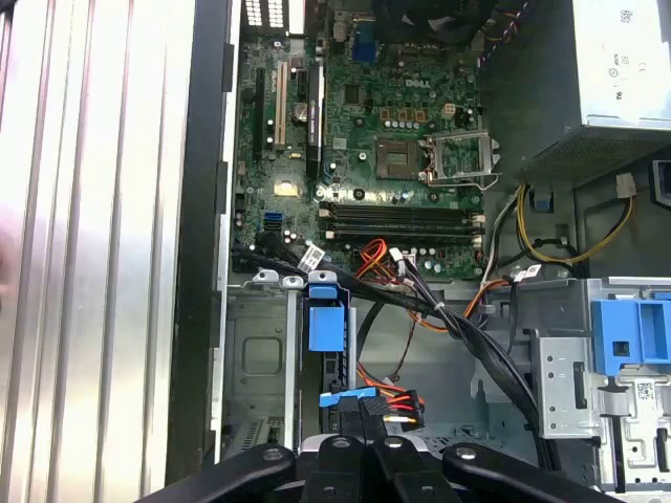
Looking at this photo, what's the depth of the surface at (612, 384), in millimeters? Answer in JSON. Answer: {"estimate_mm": 256}
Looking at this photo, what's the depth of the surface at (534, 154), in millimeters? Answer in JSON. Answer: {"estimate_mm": 342}
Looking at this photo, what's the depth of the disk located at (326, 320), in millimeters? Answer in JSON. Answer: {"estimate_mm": 252}
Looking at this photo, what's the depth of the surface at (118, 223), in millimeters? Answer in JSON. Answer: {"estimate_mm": 404}
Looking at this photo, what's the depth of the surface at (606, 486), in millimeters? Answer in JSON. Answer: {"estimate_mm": 253}
